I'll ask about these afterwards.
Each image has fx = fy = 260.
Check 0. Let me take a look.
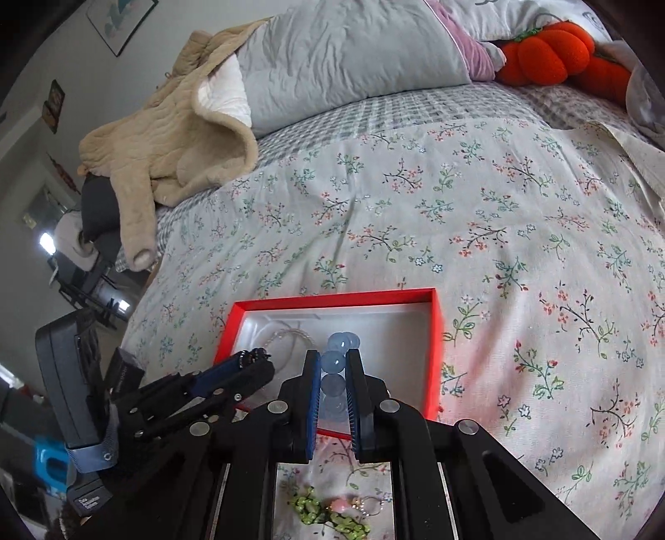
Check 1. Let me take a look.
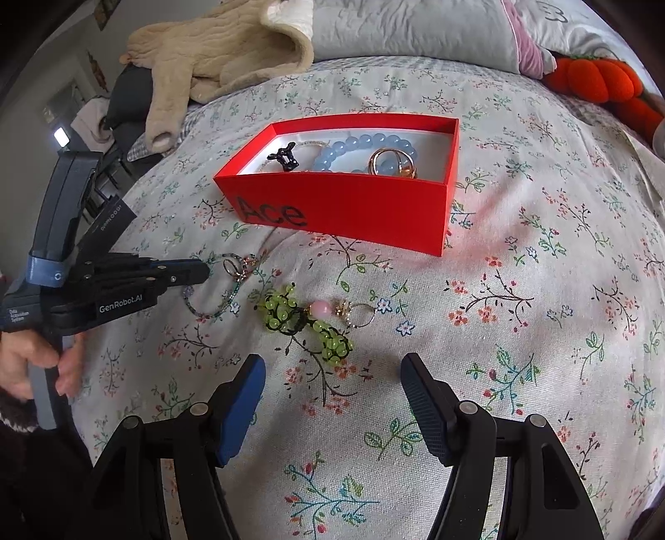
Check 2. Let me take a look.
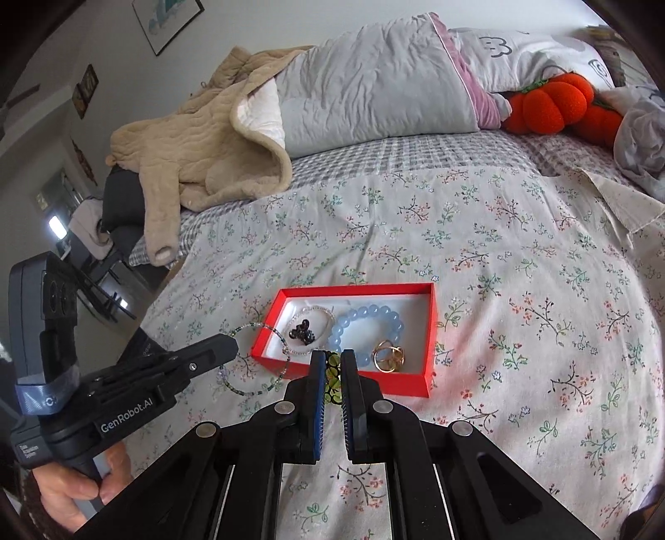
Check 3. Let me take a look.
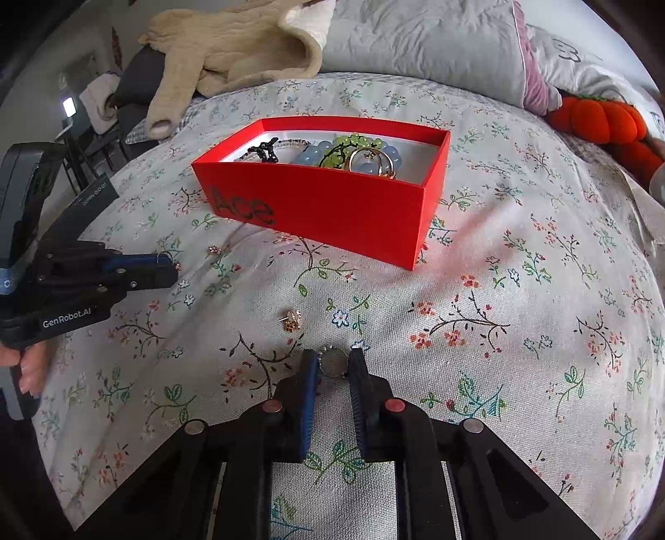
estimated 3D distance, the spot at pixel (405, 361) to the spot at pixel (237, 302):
96 mm.
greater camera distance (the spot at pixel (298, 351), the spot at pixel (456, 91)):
The spot at pixel (456, 91).
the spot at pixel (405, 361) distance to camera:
116 mm.
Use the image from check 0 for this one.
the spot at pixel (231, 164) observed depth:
457 mm.
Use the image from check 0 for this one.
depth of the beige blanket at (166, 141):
667 mm.
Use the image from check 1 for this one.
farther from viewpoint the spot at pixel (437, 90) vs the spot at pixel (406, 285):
The spot at pixel (437, 90).
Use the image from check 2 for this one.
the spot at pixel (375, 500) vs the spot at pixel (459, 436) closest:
The spot at pixel (459, 436).
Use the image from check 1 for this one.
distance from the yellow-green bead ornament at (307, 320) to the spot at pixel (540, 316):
143 mm.
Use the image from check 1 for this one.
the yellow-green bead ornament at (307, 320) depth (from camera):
150 mm.
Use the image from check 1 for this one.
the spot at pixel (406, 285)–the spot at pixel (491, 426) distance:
95 mm.
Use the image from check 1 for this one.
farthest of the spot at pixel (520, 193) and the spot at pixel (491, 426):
The spot at pixel (520, 193).
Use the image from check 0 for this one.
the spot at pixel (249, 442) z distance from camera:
63 mm.
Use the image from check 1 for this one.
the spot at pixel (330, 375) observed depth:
131 mm.
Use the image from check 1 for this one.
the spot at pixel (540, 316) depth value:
116 mm.
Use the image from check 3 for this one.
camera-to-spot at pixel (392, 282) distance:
139 mm.
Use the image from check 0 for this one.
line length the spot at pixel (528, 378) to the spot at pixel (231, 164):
579 mm.
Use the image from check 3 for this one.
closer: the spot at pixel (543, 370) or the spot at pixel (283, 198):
The spot at pixel (543, 370).
